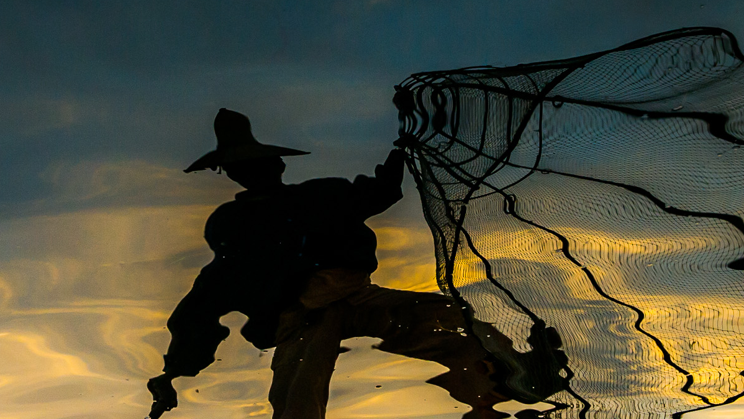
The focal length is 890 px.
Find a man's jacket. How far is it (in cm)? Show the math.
Location: (274, 259)
Edge pixels: (163, 369), (399, 171)
Size in the image = sqrt((399 - 163)^2 + (369 - 171)^2) = 308 px
True size ≈ 113.9 cm
Distance from the camera = focal length * true size / size in the image = 890 * 113.9 / 308 = 329.1 cm
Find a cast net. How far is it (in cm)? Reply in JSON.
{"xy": [623, 219], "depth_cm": 337.0}
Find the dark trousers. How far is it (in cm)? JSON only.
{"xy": [319, 359], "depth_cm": 346.1}
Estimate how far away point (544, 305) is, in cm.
350.1
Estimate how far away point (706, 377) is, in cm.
356.2
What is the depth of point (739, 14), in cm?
311.6
